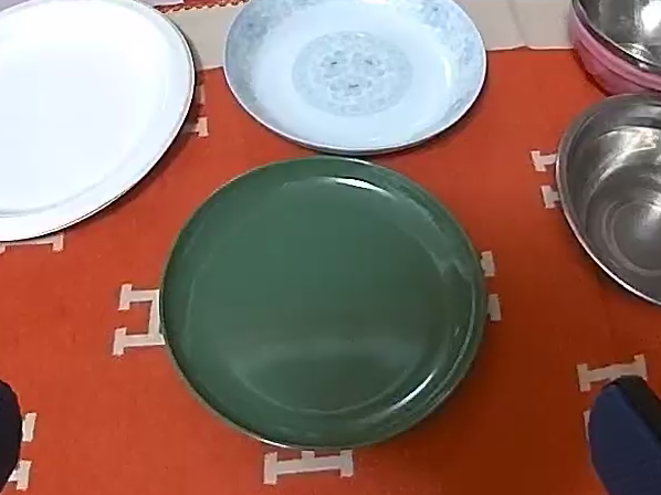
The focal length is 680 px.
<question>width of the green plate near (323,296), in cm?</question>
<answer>about 17.7 cm</answer>
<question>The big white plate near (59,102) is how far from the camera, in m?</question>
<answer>about 0.472 m</answer>
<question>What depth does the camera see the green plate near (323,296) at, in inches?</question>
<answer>about 14.9 in</answer>
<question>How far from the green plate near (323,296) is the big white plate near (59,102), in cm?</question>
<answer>about 24.4 cm</answer>
